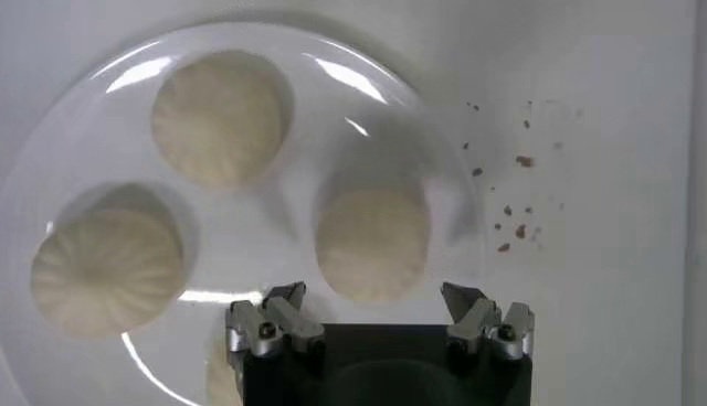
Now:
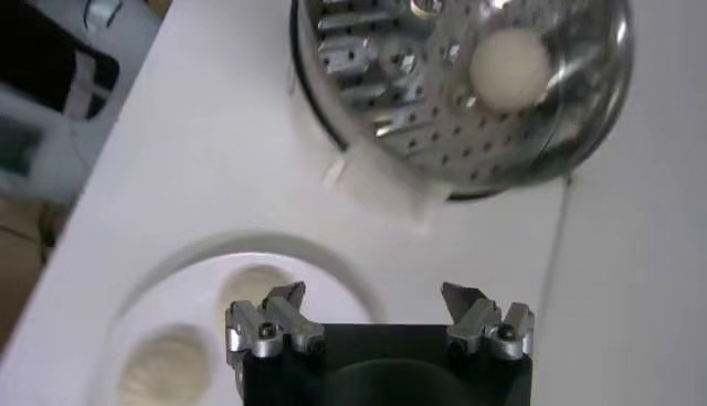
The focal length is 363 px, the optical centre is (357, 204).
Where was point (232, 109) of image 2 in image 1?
out of view
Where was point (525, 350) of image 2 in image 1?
on the gripper
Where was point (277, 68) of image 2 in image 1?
out of view
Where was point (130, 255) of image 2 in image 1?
out of view
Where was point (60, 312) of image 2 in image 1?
out of view
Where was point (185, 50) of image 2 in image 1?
out of view
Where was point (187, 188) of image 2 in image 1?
out of view
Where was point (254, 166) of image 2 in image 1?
out of view
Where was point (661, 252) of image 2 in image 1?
out of view
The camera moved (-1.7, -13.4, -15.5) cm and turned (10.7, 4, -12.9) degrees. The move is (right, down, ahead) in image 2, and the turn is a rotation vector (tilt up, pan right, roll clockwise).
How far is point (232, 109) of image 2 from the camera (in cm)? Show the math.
Same point in image 1: out of view, so can't triangulate
Depth by eye ≈ 43.0 cm
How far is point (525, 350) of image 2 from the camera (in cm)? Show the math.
Same point in image 1: it moves with the camera, so can't triangulate
Depth by eye ≈ 15.1 cm
